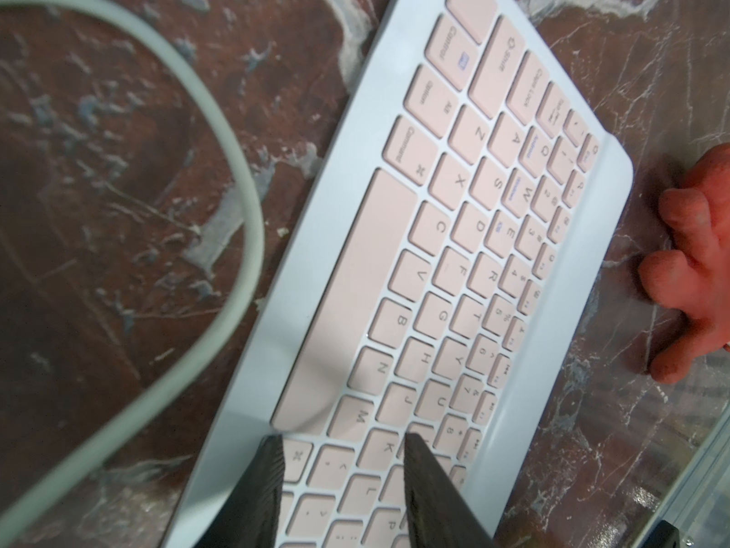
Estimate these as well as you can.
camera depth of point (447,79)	0.103 m
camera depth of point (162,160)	0.072 m
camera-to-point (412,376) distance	0.117 m
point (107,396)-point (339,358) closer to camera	point (107,396)
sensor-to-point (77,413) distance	0.071 m
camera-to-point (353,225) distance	0.096 m
